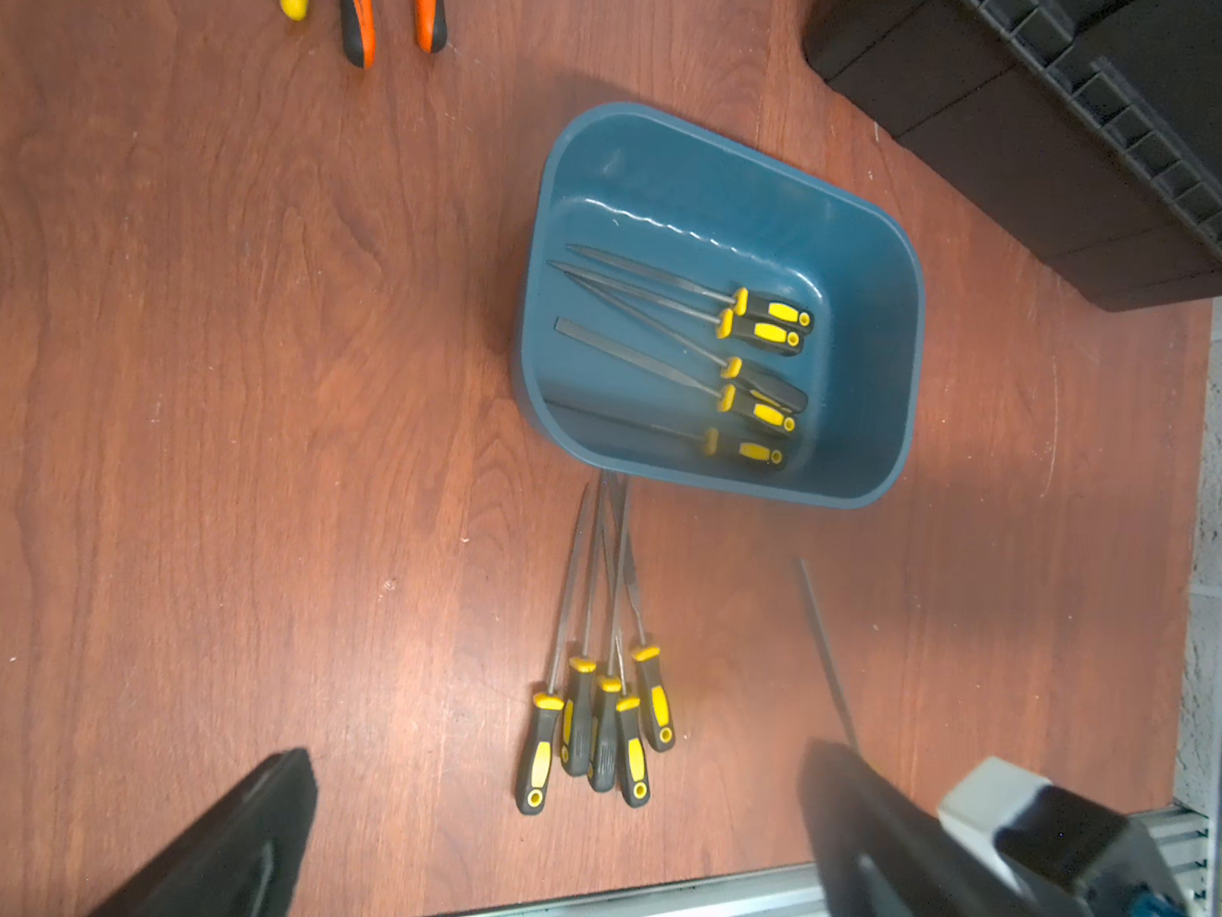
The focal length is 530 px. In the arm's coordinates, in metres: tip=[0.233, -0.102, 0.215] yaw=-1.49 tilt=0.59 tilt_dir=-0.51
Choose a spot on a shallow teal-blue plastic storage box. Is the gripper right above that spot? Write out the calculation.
Shallow teal-blue plastic storage box: at (660, 193)
Where the gripper would land: (431, 563)
Error right in the picture ≈ 0.132 m
Error up in the picture ≈ 0.201 m
Picture right, in the arm's axes = (cos(yaw), sin(yaw)) = (cos(-1.49), sin(-1.49)) = (0.081, -0.997)
Picture up, in the arm's axes = (-sin(yaw), cos(yaw)) = (0.997, 0.081)
Move = error right × picture right + error up × picture up = 0.132 × (0.081, -0.997) + 0.201 × (0.997, 0.081) = (0.211, -0.115) m
New position = tip + move = (0.233, -0.102) + (0.211, -0.115) = (0.444, -0.217) m
Length of the move = √(0.211² + (-0.115)²) = 0.240 m
Lined up (within 0.02 m)? 0.240 ≥ 0.02, so no
